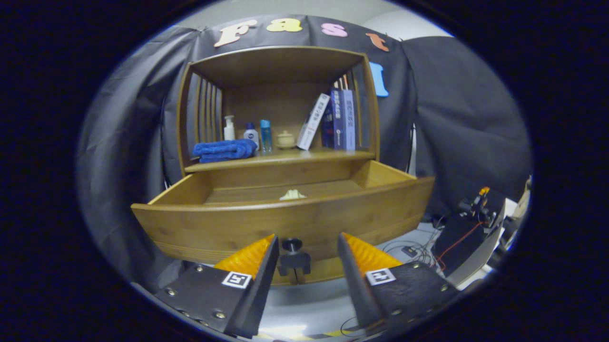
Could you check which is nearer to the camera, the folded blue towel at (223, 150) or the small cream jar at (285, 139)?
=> the folded blue towel
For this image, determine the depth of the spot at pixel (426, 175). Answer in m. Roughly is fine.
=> 0.96 m
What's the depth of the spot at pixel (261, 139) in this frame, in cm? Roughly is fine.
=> 65 cm
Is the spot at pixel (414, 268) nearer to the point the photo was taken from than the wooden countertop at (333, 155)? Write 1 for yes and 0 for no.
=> 1
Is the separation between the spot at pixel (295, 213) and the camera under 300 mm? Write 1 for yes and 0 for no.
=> 1
